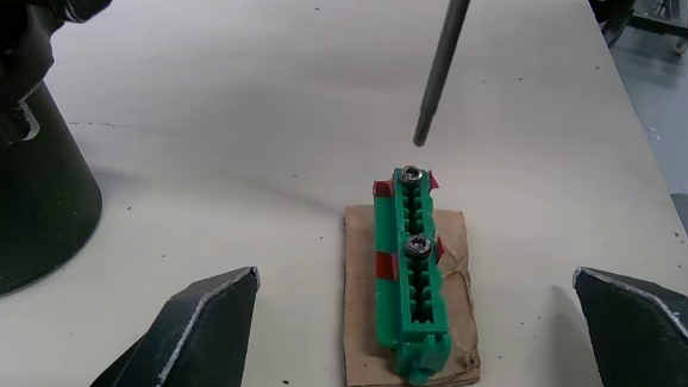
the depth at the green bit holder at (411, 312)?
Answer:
approx. 3.4 in
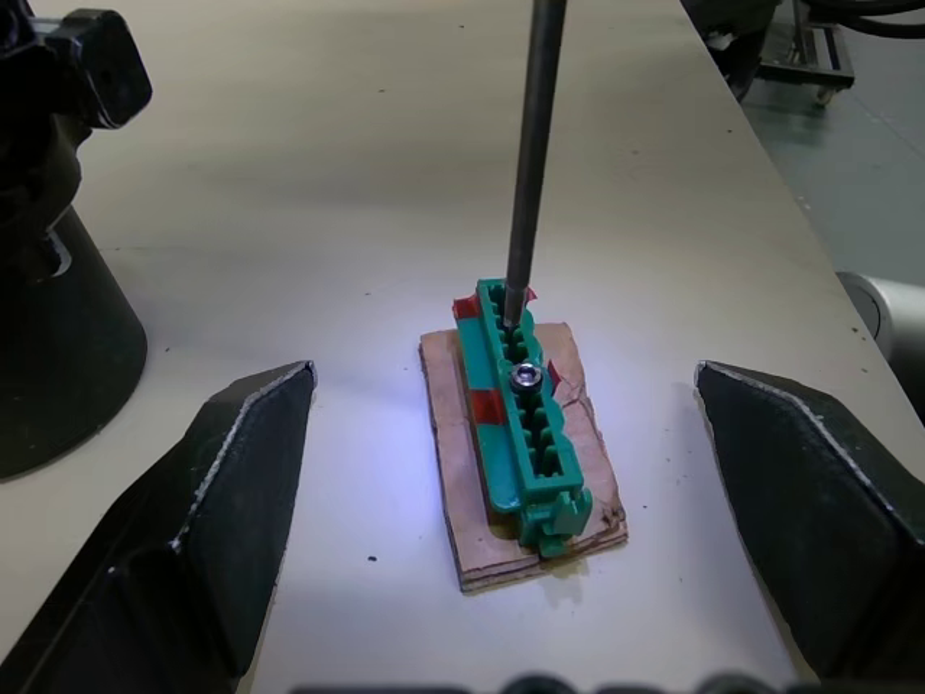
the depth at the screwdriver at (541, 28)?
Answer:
approx. 2.3 in
